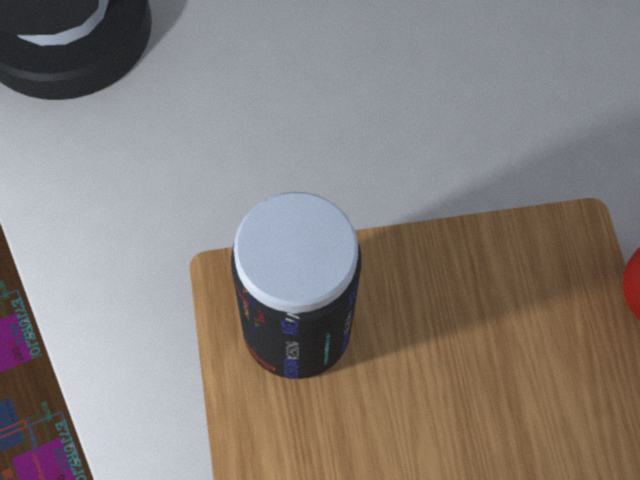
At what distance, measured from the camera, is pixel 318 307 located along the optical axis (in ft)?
1.749

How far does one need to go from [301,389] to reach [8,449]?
753 millimetres

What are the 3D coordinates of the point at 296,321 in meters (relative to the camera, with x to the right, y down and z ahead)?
(-0.013, 0.046, 0.539)

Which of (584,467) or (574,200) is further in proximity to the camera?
(574,200)

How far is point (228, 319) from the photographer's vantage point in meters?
0.677

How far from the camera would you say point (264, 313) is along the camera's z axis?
0.540 m

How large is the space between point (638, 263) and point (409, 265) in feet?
0.522

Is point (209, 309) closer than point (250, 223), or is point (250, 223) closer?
point (250, 223)

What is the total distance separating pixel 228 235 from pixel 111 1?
0.210 meters

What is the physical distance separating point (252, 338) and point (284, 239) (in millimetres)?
99

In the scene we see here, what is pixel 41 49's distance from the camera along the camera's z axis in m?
0.723

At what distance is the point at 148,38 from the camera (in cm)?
76.4

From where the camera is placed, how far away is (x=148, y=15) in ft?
2.481

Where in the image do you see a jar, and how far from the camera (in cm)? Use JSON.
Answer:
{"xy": [296, 283], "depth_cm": 52.7}

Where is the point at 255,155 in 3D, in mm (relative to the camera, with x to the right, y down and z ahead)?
(-50, -65, 730)

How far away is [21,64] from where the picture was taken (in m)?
0.718

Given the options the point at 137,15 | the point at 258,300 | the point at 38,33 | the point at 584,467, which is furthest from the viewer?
the point at 137,15

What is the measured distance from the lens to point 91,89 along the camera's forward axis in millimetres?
739
